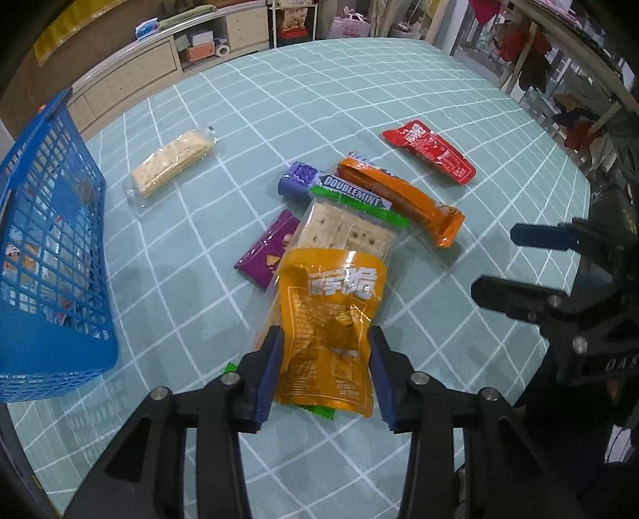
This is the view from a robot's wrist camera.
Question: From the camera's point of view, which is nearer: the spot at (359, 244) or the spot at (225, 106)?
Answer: the spot at (359, 244)

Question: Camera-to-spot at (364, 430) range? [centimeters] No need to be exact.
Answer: 11 centimetres

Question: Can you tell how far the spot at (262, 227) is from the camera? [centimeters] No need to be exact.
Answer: 16 centimetres

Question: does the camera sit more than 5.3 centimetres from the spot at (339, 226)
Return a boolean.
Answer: true

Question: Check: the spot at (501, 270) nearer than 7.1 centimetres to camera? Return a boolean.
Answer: false

